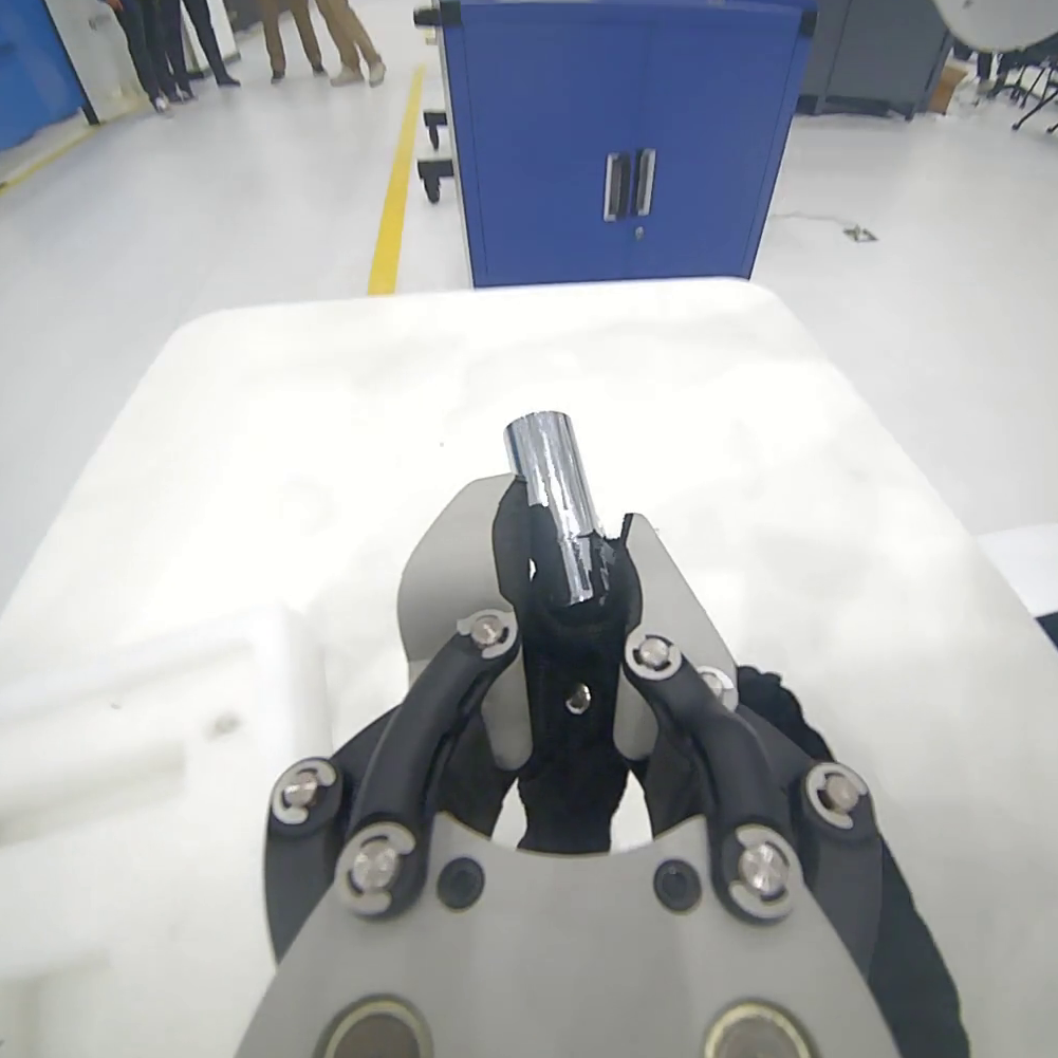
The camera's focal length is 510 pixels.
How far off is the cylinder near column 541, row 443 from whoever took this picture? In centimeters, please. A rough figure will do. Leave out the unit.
13
